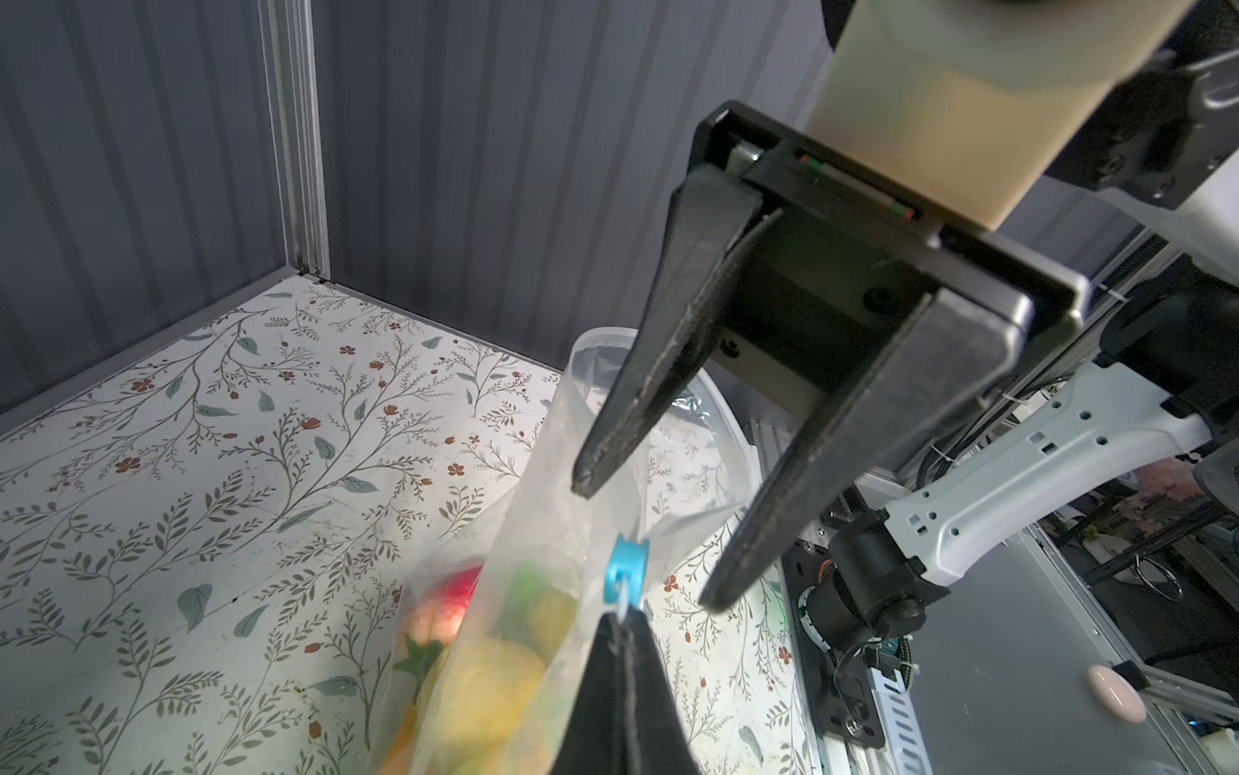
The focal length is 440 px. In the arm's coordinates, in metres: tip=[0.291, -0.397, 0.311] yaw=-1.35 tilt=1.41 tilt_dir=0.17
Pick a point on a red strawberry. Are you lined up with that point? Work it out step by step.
Red strawberry: at (436, 617)
Where the gripper would land, going straight down: (616, 639)
Gap right in the image ≈ -0.057 m
Gap up in the image ≈ 0.094 m
Image right, in the arm's axes = (cos(yaw), sin(yaw)) = (cos(-1.35), sin(-1.35)) = (0.219, -0.976)
Image up, in the arm's axes = (-sin(yaw), cos(yaw)) = (0.976, 0.219)
Move = gap right × image right + gap up × image up = -0.057 × (0.219, -0.976) + 0.094 × (0.976, 0.219) = (0.079, 0.076) m
Target = tip + move = (0.291, -0.397) + (0.079, 0.076) = (0.370, -0.321) m
Length of the move = √(0.079² + 0.076²) = 0.110 m
Lined up (within 0.02 m)? 0.110 ≥ 0.02, so no
